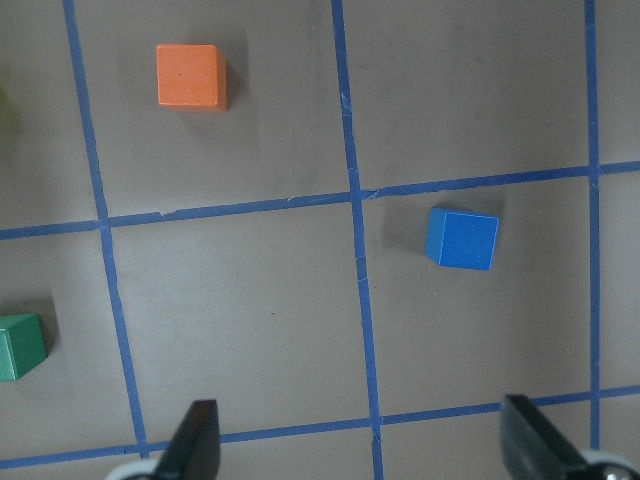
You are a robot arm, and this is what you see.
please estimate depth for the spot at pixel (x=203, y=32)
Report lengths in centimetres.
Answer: 42.3
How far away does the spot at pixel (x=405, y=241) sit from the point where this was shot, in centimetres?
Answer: 46.1
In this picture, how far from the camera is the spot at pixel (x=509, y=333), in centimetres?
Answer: 48.1
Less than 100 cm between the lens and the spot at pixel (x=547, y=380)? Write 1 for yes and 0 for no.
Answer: 1
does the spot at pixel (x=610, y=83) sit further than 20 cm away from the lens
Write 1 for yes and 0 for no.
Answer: 1
